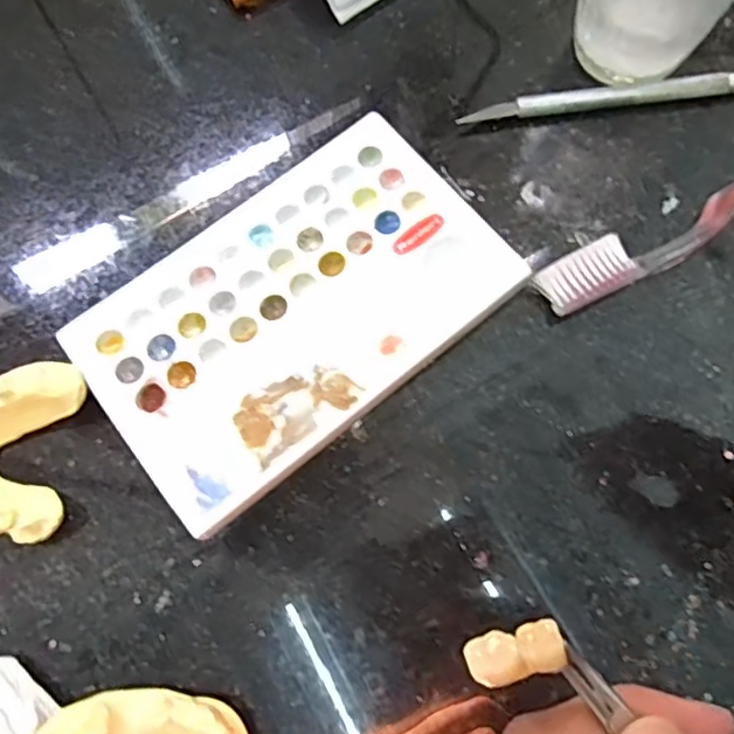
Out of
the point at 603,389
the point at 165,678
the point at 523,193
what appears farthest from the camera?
the point at 523,193

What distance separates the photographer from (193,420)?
239mm

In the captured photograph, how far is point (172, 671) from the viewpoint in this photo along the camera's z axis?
0.730 ft

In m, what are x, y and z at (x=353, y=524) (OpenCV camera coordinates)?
(-0.005, 0.055, 0.237)

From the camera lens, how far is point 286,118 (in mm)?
288

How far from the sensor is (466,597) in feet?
0.748

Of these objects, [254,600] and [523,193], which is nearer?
[254,600]

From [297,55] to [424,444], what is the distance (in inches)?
7.18

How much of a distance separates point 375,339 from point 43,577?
14.1 centimetres

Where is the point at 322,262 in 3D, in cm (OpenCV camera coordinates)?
(-1.7, -4.0, 25.6)

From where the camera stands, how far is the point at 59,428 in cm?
24.9

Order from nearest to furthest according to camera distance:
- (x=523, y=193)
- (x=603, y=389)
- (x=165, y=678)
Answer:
(x=165, y=678) < (x=603, y=389) < (x=523, y=193)

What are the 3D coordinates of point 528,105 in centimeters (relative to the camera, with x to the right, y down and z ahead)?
(6.7, -10.8, 28.0)

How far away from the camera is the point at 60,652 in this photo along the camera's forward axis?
0.741 ft

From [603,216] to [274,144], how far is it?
0.138 meters

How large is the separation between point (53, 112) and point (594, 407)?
10.02 inches

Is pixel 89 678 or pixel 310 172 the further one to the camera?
pixel 310 172

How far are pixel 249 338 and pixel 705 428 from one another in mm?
168

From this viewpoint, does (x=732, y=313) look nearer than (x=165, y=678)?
No

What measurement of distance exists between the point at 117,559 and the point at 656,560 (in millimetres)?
185

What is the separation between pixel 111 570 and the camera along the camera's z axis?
232 millimetres

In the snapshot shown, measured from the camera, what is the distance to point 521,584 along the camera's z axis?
22.9cm

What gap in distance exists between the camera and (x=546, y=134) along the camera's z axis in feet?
0.922
